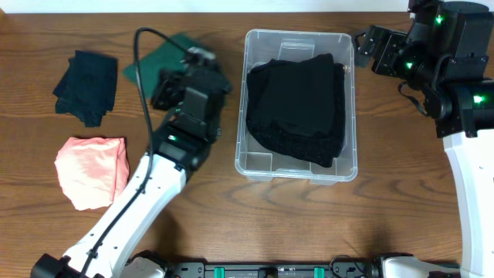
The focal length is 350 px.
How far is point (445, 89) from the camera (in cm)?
43.2
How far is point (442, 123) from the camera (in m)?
0.443
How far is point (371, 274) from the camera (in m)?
0.707
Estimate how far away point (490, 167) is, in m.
0.399
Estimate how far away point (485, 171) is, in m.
0.399
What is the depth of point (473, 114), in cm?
40.7
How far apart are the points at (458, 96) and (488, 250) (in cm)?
17.5
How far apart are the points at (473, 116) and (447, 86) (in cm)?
4.7
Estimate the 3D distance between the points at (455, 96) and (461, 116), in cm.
2.5
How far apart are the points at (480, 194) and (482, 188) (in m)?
0.007
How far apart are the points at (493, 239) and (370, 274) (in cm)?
36.9
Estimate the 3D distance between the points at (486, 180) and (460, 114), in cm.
7.9
